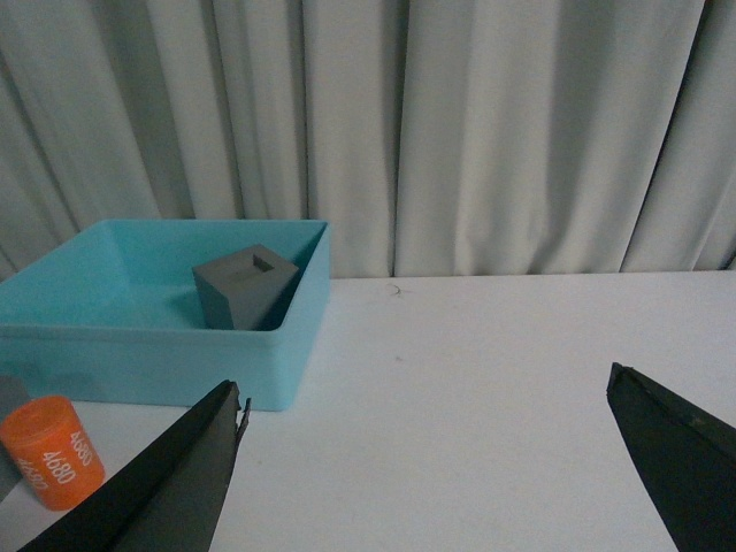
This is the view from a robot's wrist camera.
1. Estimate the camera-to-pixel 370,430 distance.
42.6cm.
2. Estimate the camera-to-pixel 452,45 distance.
47.7cm.
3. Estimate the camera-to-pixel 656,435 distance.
8.6cm.
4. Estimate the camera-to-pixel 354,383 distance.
48.0cm.
